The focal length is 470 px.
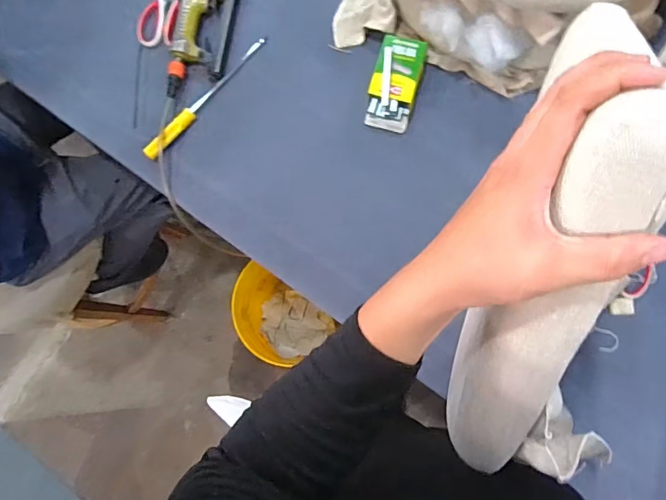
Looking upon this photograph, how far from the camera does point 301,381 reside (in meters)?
0.36

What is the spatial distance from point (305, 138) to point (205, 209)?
0.23 meters

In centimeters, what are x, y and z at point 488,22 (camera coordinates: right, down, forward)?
(23.3, -33.6, 70.7)

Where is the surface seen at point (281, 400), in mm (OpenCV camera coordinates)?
(-41, 122, 375)

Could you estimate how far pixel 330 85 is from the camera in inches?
34.98

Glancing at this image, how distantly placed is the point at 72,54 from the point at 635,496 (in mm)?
1232

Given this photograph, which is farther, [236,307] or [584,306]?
[236,307]

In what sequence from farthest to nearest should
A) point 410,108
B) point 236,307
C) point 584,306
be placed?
point 236,307, point 410,108, point 584,306

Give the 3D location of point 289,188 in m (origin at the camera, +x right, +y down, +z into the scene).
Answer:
(-0.079, -0.113, 0.902)

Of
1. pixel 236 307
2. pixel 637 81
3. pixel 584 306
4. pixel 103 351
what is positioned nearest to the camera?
pixel 637 81

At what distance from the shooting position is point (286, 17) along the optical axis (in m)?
0.92

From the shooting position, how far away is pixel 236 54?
35.79 inches

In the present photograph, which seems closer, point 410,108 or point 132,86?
point 410,108

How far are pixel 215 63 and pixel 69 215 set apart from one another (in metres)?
0.47

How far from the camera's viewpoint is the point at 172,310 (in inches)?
67.73

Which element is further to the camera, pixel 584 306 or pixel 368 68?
pixel 368 68

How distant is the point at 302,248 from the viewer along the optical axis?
0.90 m

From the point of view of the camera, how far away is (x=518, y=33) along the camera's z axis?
0.71 m

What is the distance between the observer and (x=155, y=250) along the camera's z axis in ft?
4.66

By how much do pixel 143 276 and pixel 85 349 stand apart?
52.2 cm

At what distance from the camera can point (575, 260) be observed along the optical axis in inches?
9.90

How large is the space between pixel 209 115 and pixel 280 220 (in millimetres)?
231

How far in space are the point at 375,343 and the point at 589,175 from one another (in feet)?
0.55
